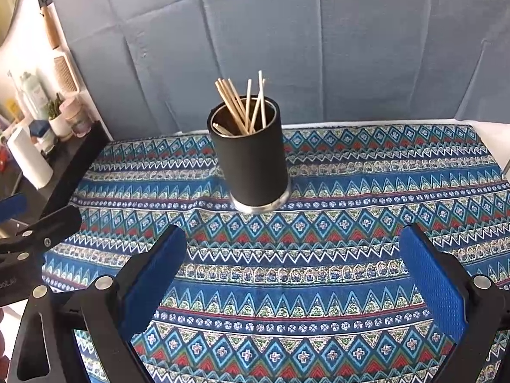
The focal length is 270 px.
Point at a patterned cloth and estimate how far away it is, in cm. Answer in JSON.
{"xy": [295, 313], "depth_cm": 31.9}
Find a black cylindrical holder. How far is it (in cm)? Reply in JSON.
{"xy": [252, 166], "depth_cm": 38.4}
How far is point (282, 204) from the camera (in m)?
0.462
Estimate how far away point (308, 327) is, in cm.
30.3
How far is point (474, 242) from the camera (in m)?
0.356
